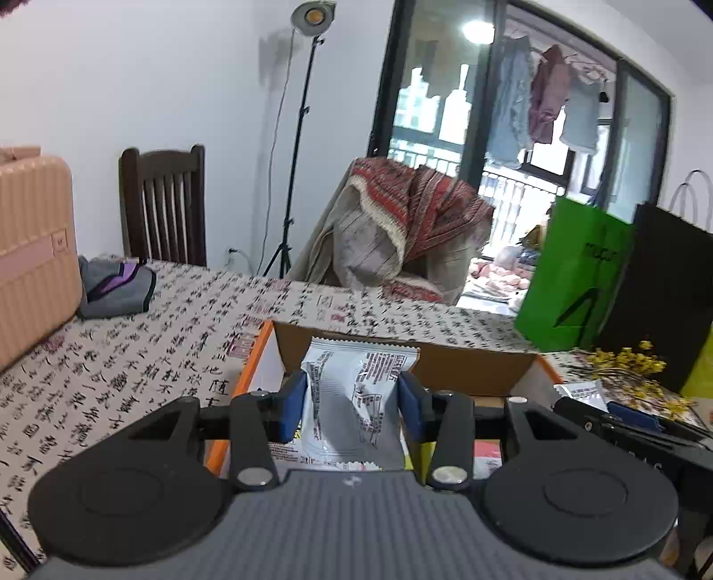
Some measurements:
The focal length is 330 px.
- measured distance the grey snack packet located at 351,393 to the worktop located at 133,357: 0.331 m
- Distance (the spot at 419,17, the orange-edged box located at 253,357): 2.165 m
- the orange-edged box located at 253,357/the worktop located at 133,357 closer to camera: The orange-edged box
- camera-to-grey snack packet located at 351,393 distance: 0.134 m
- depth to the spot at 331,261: 1.099 m
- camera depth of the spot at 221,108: 1.048 m
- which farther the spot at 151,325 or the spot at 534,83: The spot at 534,83
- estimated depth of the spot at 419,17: 1.458 m
